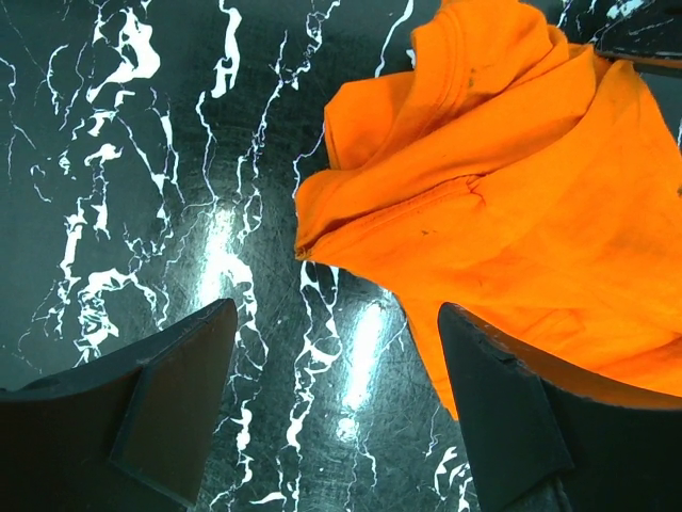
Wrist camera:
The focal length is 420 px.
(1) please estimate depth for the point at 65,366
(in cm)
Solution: 26.2 centimetres
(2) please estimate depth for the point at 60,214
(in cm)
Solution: 25.1 centimetres
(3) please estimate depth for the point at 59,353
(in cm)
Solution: 26.1 centimetres
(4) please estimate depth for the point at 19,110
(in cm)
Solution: 24.3 centimetres
